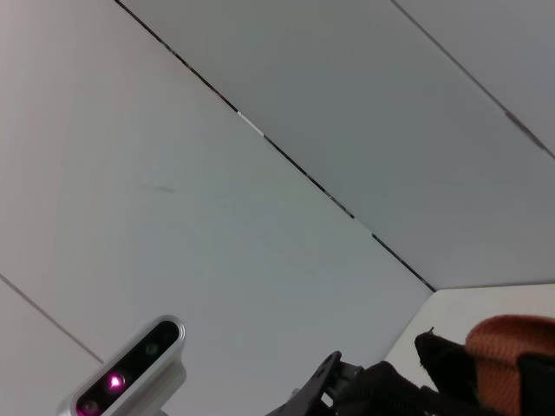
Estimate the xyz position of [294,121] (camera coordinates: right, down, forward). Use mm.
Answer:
(15, -120, 719)

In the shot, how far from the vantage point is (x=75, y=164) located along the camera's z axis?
743 millimetres

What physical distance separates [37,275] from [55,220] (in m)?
0.076

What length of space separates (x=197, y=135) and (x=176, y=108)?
5.0cm

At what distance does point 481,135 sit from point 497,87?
0.066 metres

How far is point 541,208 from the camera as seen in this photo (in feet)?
1.738

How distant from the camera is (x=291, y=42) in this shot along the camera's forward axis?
59.1 centimetres

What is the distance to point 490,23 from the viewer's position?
0.409m

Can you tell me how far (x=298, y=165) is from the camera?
2.668 feet

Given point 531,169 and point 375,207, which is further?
point 375,207

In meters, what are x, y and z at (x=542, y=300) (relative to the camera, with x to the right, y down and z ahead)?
(0.291, 0.103, 0.596)

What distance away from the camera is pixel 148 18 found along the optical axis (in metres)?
0.769

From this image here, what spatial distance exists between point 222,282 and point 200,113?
258 mm

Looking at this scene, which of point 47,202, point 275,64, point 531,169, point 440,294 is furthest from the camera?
point 440,294

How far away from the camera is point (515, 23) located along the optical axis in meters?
0.395

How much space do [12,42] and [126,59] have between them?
0.153 m

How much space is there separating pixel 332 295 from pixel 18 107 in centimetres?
52.5

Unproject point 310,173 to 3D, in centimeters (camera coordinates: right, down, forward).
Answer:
(4.1, -5.5, 80.9)

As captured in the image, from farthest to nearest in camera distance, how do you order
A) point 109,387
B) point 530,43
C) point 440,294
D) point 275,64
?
point 440,294, point 275,64, point 530,43, point 109,387

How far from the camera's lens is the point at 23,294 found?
2.320 feet

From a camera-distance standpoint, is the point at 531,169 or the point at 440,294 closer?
the point at 531,169

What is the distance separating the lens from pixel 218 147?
795 mm

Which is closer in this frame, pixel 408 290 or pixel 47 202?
pixel 47 202
